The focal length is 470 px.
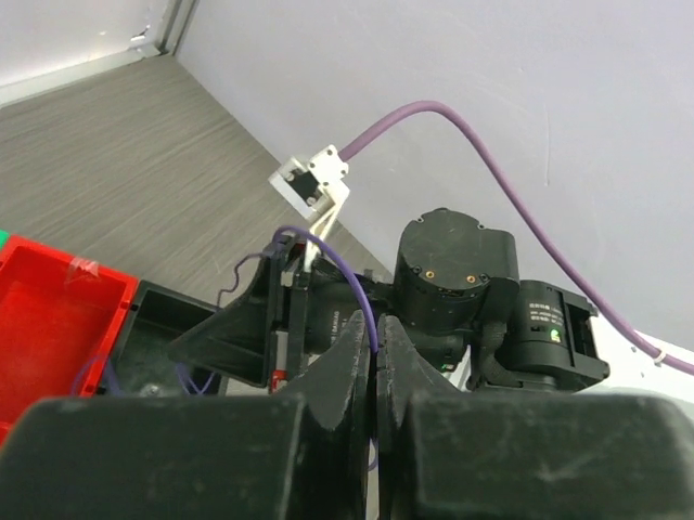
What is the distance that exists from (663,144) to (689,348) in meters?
0.34

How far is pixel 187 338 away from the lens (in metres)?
0.34

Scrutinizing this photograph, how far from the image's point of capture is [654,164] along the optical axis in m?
0.58

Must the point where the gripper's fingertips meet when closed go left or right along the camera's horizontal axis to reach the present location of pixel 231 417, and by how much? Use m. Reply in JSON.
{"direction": "left", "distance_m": 0.016}

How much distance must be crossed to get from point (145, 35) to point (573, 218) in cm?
73.5

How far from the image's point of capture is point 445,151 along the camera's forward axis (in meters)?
0.71

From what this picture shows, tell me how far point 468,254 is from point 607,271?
0.55m

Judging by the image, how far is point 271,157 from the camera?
32.37 inches

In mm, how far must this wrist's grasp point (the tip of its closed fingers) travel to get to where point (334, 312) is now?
159

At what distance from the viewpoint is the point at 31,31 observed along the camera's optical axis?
0.60 metres

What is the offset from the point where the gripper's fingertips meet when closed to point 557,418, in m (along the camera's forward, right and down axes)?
(-0.118, 0.006, -0.008)

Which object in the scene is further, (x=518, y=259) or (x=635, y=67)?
(x=518, y=259)

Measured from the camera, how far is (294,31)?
2.338 ft

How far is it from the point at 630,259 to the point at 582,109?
23.7cm

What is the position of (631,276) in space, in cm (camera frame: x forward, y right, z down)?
(67.8, 43.2, 2.6)

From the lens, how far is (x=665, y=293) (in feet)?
2.19

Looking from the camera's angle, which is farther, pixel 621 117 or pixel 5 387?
pixel 621 117

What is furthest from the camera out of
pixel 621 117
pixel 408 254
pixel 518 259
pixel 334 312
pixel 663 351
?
pixel 518 259

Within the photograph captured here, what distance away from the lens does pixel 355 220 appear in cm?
84.4

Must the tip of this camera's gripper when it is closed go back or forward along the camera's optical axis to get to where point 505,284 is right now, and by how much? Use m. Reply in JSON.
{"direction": "forward", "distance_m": 0.100}

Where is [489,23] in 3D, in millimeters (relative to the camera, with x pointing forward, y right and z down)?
(586, 183, -303)

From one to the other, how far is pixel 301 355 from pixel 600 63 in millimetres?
518

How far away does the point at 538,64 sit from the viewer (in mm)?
585

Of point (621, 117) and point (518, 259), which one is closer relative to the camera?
point (621, 117)

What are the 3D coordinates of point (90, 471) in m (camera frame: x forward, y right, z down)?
(0.031, -0.017, 0.014)

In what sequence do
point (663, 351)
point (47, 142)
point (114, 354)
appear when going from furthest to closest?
point (47, 142)
point (114, 354)
point (663, 351)

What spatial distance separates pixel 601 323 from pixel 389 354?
0.29 m
